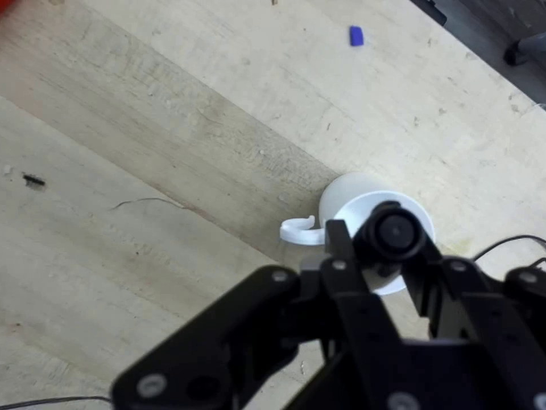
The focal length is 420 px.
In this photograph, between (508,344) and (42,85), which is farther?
(42,85)

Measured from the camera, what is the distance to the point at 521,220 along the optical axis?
0.349m

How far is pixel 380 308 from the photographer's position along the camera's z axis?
0.318 feet

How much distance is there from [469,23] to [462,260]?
1.205 meters

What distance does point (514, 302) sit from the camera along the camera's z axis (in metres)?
0.110

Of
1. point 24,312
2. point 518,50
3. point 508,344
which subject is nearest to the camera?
point 508,344

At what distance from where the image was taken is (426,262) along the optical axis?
13.2 centimetres

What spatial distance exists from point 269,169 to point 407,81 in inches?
5.05

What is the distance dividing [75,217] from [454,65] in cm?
32.5

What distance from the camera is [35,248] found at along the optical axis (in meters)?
0.358

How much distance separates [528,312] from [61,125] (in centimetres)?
33.2

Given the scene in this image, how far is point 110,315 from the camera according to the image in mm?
374

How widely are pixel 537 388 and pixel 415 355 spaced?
0.025 metres

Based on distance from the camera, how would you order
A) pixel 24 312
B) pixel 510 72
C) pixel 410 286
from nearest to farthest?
pixel 410 286, pixel 24 312, pixel 510 72

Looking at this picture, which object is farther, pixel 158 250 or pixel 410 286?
pixel 158 250

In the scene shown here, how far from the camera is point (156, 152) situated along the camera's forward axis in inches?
13.22

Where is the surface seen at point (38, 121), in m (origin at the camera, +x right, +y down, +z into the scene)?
(-0.178, -0.064, 0.330)

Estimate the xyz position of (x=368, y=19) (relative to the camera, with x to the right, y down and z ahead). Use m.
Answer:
(0.071, -0.138, 0.307)

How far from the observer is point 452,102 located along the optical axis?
1.058 ft

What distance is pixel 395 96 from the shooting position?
1.056ft

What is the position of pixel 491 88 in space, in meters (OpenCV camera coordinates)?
(0.172, -0.092, 0.319)

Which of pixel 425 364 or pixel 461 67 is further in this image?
pixel 461 67

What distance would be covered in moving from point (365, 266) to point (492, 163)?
0.807 feet
